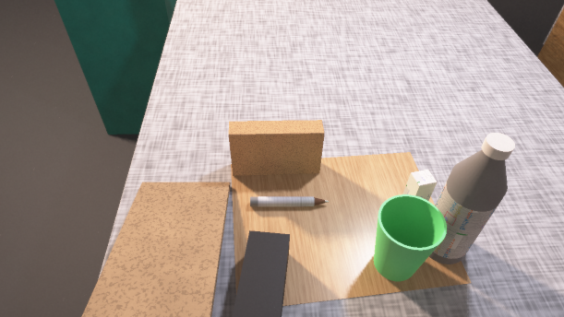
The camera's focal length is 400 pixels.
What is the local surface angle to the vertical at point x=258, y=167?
0 deg
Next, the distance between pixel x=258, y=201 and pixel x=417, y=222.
22.5 cm
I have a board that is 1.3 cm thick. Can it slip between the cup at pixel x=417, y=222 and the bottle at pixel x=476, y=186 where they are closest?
No
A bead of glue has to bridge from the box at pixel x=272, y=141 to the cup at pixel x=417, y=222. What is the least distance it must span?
14.8 cm
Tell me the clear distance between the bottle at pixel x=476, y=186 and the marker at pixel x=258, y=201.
14.1 cm
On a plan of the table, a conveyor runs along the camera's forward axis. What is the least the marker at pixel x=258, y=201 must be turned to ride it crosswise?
1 deg
